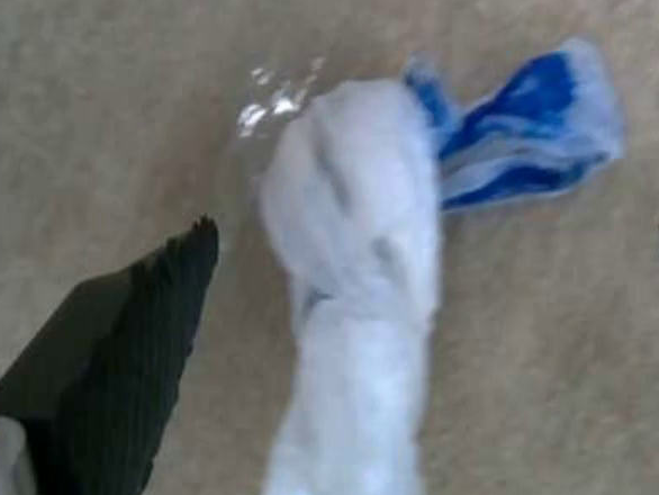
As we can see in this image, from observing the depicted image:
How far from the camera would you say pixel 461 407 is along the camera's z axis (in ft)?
0.69

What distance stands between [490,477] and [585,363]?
0.05 metres

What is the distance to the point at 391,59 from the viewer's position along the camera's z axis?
22.1cm

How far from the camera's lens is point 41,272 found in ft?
0.80

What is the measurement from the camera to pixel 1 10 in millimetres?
251

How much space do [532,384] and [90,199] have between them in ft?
0.62

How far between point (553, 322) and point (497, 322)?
0.02m

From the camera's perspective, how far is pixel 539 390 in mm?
206

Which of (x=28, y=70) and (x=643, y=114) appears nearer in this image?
(x=643, y=114)

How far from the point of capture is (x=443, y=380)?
21.2 centimetres

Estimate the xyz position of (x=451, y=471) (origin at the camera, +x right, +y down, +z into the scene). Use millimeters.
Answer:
(48, 66, 210)

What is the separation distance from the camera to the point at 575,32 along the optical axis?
20.8 centimetres

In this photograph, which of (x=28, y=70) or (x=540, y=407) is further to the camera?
(x=28, y=70)

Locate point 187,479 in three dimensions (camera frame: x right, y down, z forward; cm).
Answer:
(-5.6, 7.0, 22.8)

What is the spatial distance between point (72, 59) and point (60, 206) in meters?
0.05

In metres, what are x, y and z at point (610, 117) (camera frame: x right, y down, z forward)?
(0.110, -0.038, 0.202)

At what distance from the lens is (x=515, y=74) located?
0.21m

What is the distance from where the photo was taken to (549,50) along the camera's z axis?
0.21m

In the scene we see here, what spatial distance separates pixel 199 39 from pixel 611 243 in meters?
0.18

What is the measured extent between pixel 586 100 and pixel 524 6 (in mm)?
38
